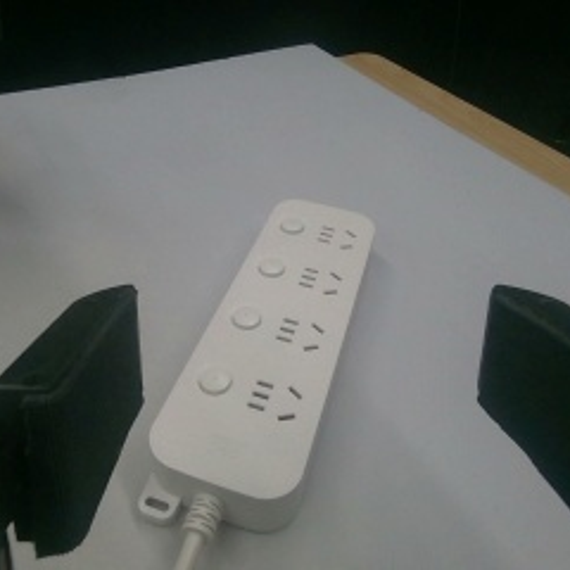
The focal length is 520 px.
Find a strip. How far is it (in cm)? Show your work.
Pixel: (267, 357)
Opposite edges: (200, 341), (330, 379)
Apparent span = √((330 - 200)² + (379 - 341)²) = 135 px
Actual span ≈ 6.6 cm
Depth = focal length · actual span / apparent span = 520 · 6.6 / 135 = 25.4 cm
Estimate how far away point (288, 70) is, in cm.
60.4
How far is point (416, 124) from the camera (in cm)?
51.5
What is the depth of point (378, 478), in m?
0.24
